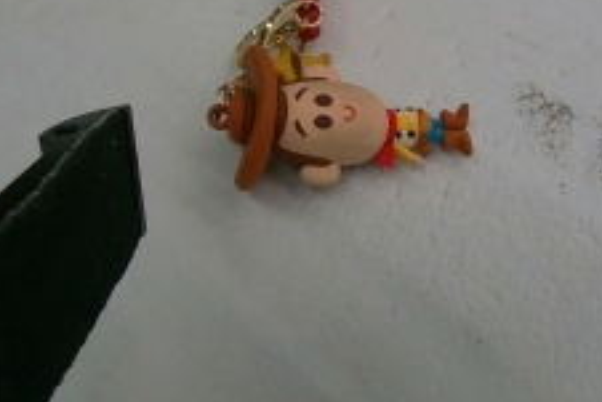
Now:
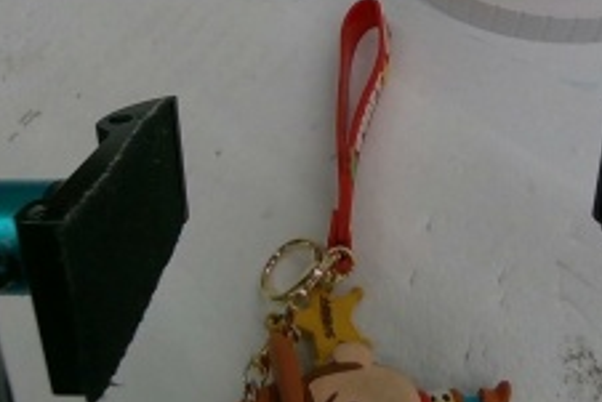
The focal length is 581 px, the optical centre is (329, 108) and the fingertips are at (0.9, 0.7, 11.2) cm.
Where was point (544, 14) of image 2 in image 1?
out of view
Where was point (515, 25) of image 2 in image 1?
out of view
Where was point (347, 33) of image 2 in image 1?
out of view
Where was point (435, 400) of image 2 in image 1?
[399, 110]
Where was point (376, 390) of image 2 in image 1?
[344, 89]
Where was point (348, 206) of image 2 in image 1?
out of view
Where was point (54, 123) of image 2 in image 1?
out of view
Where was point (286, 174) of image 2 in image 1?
out of view
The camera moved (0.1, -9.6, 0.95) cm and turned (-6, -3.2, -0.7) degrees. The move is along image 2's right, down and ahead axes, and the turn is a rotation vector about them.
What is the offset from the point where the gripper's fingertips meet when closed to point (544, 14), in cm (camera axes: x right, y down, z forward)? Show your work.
In image 1: out of view, so can't triangulate
Depth by eye ≈ 22.3 cm
Right of the camera = (x − centre x) × depth / focal length = (544 − 329) × 22.3 / 581 = 8.3 cm
Down from the camera = (y − centre y) × depth / focal length = (14 − 108) × 22.3 / 581 = -3.6 cm
Offset = (right, down, depth) − fingertips = (8.3, -3.6, 22.3) − (0.9, 0.7, 11.2) = (7.4, -4.3, 11.1) cm
Is that point where the fingertips would close? no
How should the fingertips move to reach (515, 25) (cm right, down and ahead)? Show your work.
In image 1: out of view, so can't triangulate
Depth by eye ≈ 22.9 cm
Right of the camera = (x − centre x) × depth / focal length = (515 − 329) × 22.9 / 581 = 7.3 cm
Down from the camera = (y − centre y) × depth / focal length = (25 − 108) × 22.9 / 581 = -3.3 cm
Offset = (right, down, depth) − fingertips = (7.3, -3.3, 22.9) − (0.9, 0.7, 11.2) = (6.4, -4.0, 11.7) cm
Is that point where the fingertips would close? no
